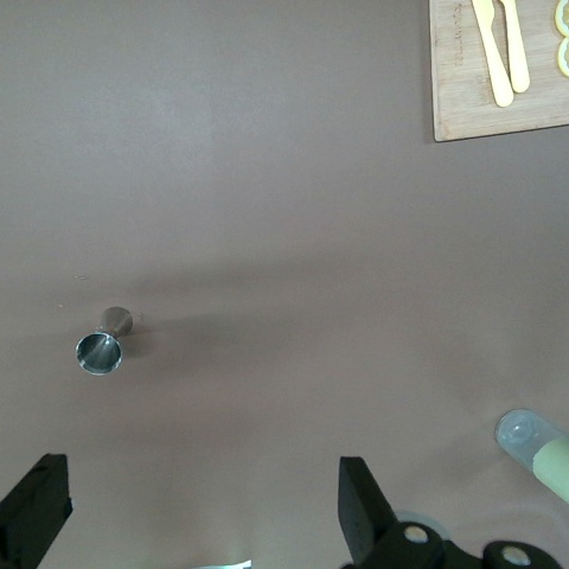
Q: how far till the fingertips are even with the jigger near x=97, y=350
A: 33.9 centimetres more.
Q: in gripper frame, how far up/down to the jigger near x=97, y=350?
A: Move 3.4 centimetres down.
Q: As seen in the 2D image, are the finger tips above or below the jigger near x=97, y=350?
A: In the 2D image, the finger tips are below the jigger near x=97, y=350.
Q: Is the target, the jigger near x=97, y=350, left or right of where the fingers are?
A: I'm going with left.
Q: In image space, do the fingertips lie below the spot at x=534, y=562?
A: No.
